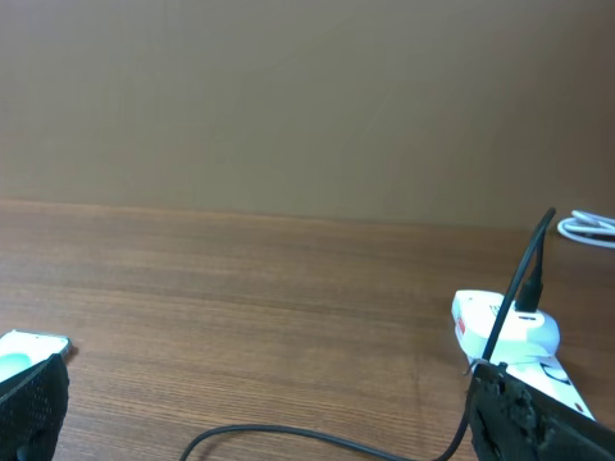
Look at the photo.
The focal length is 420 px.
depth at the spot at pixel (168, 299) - 0.44 m
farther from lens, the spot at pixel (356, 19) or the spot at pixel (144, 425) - the spot at pixel (356, 19)
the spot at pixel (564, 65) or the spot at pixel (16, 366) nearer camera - the spot at pixel (16, 366)
